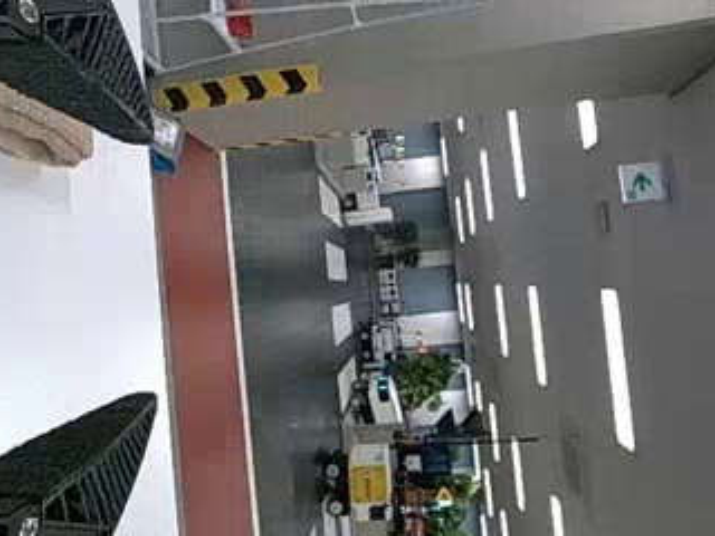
Operator: What's the z-distance of the point at (313, 103) from the camera (m)? Digits only.
Robot: 2.40
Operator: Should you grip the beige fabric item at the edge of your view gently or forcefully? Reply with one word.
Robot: Gently
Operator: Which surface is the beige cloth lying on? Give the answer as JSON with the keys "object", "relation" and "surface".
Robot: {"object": "beige cloth", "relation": "on", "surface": "white surface"}
Operator: Calculate the distance from the point at (193, 137) to the green-arrow sign at (640, 182). Report lengths in m. Digits only.
Robot: 2.68
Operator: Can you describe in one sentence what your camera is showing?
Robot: A sideways view past two black gripper fingers over a white surface shows a large indoor space with a red floor strip, grey flooring, wheeled machines, plants and rows of ceiling lights.
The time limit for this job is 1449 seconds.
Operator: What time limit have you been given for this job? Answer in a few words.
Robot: 1449 seconds
Operator: What depth does the camera see the point at (206, 25) at (m)? Digits only.
Robot: 2.18
Operator: The point at (199, 56) or the green-arrow sign at (640, 182): which one is farther away from the camera?
Robot: green-arrow sign at (640, 182)
